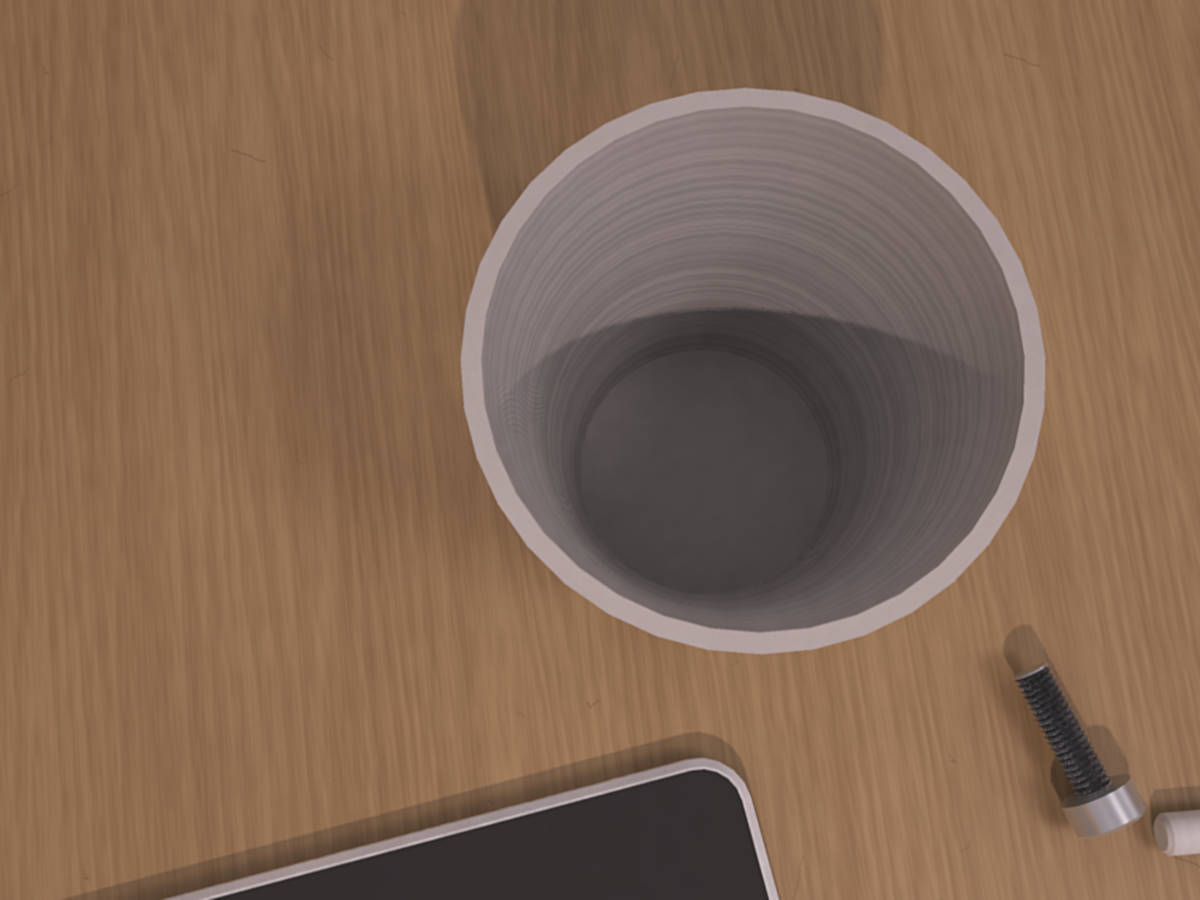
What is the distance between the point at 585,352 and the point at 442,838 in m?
0.102

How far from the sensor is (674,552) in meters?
0.271

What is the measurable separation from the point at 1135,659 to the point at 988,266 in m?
0.121

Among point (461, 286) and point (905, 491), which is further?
point (461, 286)

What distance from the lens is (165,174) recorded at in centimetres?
29.2

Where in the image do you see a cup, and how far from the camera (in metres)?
(753, 371), 0.279 metres

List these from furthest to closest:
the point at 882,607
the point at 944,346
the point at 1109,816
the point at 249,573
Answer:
the point at 249,573
the point at 1109,816
the point at 944,346
the point at 882,607

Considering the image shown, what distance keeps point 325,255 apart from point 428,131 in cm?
3.8

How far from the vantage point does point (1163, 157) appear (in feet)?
0.959

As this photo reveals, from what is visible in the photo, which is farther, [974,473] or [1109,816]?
[1109,816]

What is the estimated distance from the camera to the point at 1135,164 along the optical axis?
292 mm

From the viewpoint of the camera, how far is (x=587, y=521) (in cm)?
26.2

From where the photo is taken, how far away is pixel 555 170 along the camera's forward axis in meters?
0.191

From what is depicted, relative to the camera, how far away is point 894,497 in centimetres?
22.7

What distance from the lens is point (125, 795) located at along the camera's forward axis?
0.265 m

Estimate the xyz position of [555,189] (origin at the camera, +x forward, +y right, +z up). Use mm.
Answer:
(191, -7, 39)

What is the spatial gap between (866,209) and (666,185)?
0.109ft

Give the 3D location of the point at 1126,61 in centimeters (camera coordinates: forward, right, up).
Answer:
(29.7, 12.4, 9.1)
